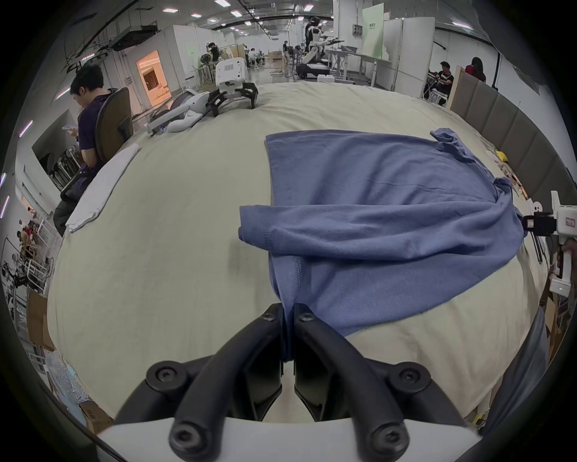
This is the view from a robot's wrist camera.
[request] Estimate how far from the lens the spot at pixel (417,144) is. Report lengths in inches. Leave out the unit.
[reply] 10.4
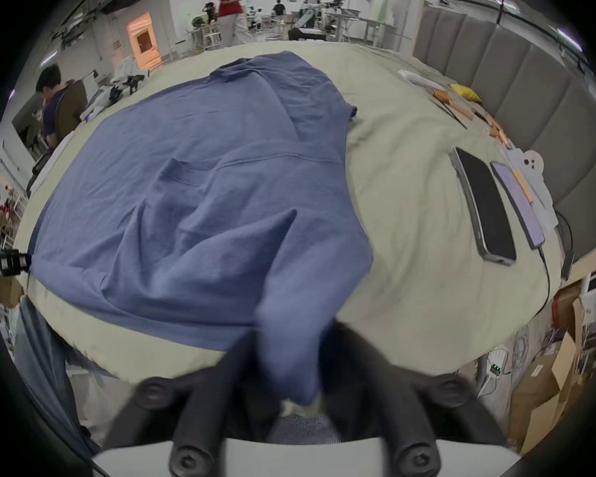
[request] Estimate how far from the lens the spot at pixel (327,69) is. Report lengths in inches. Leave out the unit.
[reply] 12.0
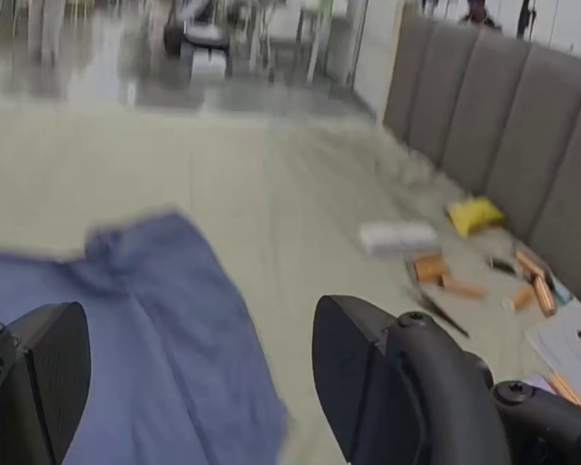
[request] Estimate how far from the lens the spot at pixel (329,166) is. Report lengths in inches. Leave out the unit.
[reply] 34.3
